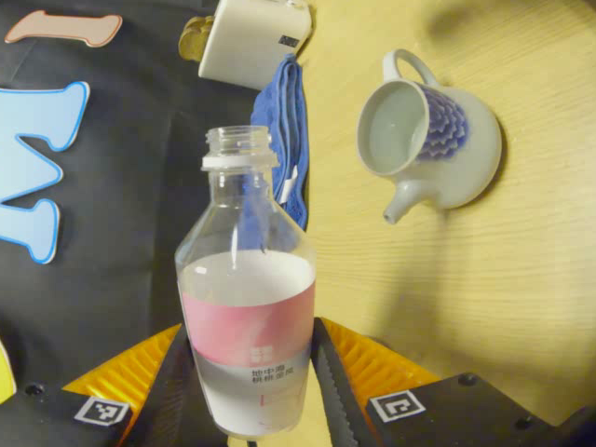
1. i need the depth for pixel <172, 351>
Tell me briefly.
Along the camera's viewing axis, pixel <172, 351> is 111 millimeters out.
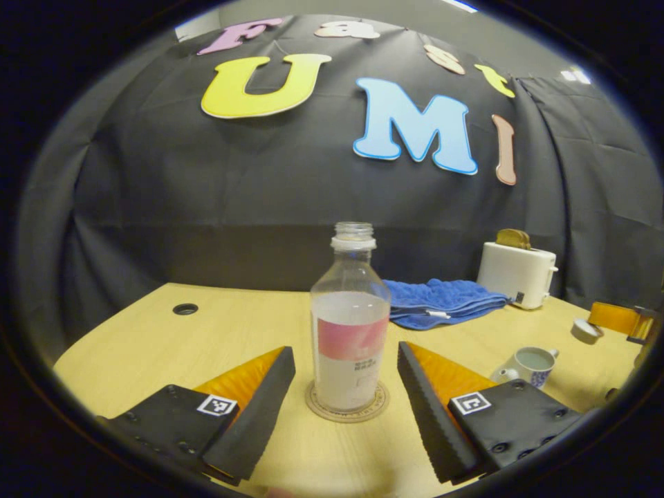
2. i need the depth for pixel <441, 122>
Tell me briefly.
Along the camera's viewing axis, pixel <441, 122> is 483 millimeters out.
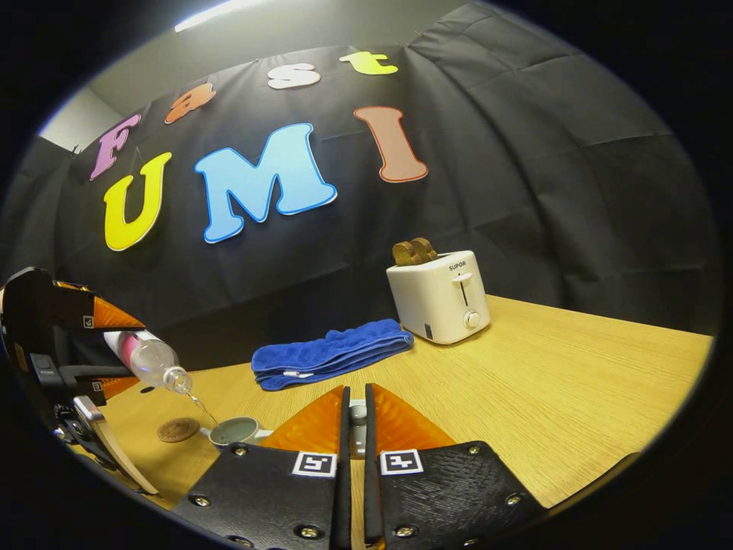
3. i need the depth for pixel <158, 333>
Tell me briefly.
Along the camera's viewing axis, pixel <158, 333> is 515 millimeters out.
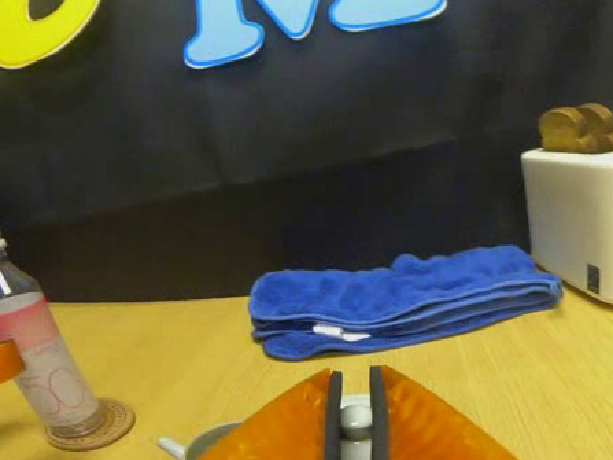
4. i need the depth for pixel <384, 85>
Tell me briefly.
Along the camera's viewing axis, pixel <384, 85> is 547 millimeters out.
